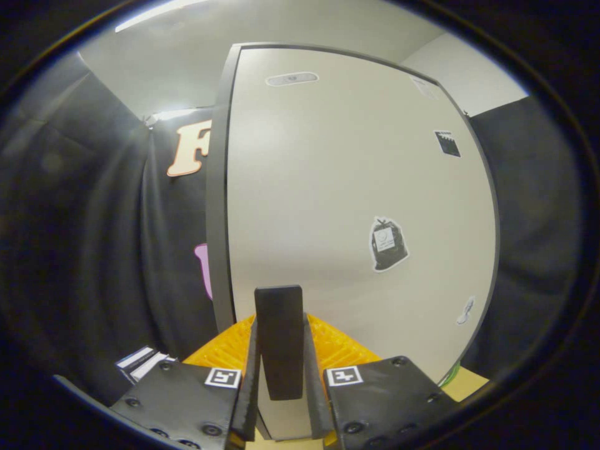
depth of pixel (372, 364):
0.065 m
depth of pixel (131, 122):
0.551 m
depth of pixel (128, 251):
0.507 m
